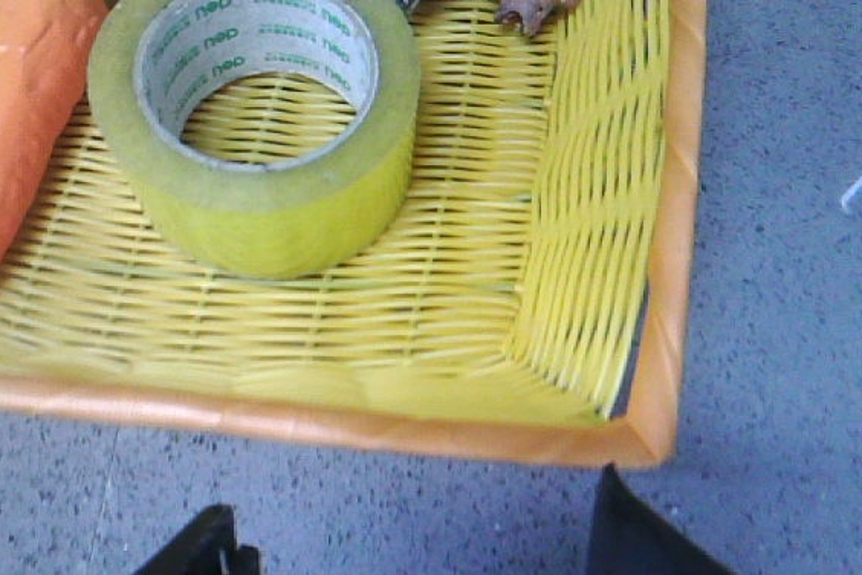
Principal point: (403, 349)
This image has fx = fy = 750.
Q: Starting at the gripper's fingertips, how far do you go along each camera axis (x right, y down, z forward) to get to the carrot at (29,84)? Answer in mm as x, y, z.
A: (-137, -127, 157)
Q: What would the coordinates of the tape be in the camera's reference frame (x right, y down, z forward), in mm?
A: (-37, -43, 246)
